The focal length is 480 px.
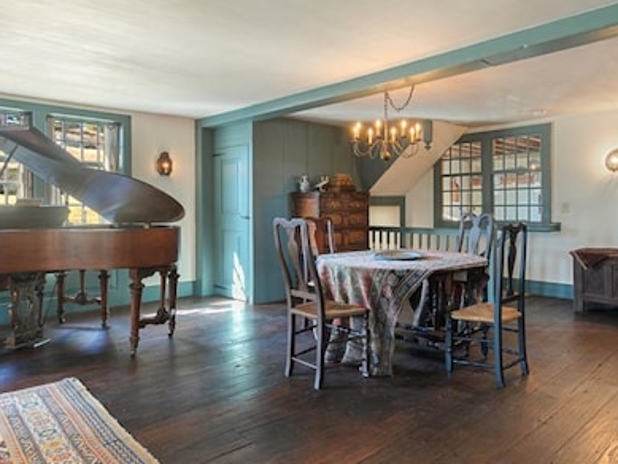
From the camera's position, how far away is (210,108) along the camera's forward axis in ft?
19.2

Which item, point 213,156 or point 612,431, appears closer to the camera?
point 612,431

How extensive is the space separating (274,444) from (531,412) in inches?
58.4

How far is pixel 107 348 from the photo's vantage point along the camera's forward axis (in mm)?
4306

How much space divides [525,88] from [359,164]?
2.97 meters

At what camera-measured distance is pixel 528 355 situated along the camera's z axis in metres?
3.85

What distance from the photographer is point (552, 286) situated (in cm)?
627

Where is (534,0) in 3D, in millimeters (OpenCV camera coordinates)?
(1267, -1298, 2562)

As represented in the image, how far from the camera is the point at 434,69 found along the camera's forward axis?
3.54 meters

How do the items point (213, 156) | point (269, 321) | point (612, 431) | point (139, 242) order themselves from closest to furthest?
point (612, 431) → point (139, 242) → point (269, 321) → point (213, 156)

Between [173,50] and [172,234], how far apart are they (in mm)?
1499

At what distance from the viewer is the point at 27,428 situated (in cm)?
281

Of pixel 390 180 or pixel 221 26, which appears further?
pixel 390 180

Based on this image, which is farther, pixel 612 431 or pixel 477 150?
pixel 477 150

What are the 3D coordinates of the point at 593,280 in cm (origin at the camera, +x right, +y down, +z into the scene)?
(319, 54, 524)

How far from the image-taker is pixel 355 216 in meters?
6.54

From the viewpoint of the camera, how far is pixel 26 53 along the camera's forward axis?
378cm

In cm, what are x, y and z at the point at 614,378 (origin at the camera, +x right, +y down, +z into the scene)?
(212, 101, 326)

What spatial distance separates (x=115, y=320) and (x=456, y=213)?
16.2ft

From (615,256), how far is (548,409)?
306 cm

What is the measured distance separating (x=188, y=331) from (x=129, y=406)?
177cm

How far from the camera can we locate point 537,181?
21.0 feet

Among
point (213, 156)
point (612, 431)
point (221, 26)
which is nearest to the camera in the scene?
point (612, 431)
